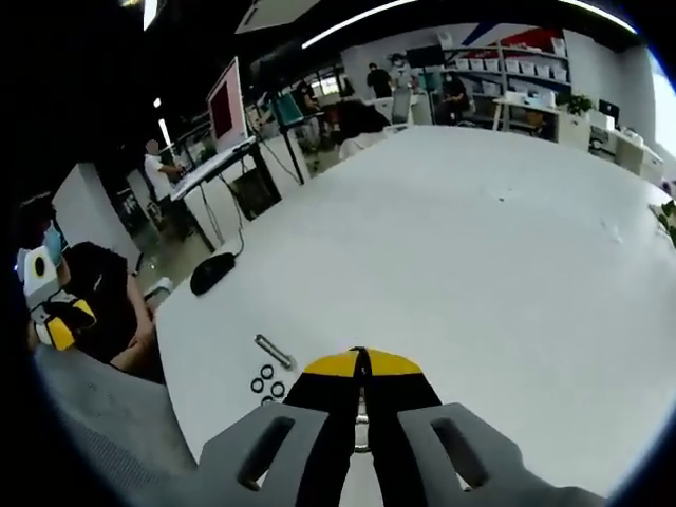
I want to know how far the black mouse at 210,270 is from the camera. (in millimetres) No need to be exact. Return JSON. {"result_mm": 356}
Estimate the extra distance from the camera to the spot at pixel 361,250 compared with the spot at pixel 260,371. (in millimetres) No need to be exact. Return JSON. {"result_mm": 116}
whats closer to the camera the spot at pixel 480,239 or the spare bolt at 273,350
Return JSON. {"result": "spare bolt at 273,350"}
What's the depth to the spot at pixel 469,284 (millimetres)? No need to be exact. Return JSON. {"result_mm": 232}
